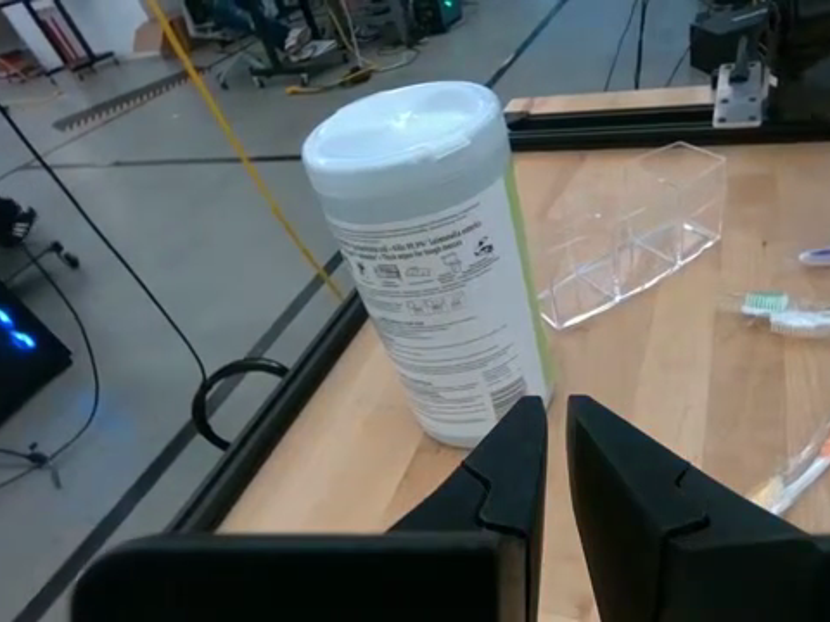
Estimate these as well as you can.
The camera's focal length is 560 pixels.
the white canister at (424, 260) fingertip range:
7.2 inches
